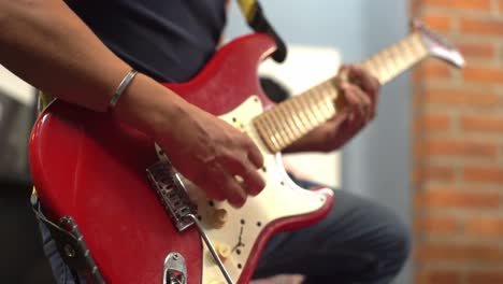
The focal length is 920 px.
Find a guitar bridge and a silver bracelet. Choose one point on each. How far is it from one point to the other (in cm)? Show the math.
Guitar bridge: pixel (171, 194), depth ≈ 103.2 cm
Silver bracelet: pixel (120, 89), depth ≈ 97.4 cm
Offset in the image plane ≈ 12.4 cm
Depth offset = 103.2 − 97.4 = 5.8 cm
Straight-line distance = √(offset in the image plane² + depth offset²) = √(12.4² + 5.8²) = 13.7 cm
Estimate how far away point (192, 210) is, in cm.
104.6
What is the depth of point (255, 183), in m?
1.053
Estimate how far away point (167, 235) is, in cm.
101.9
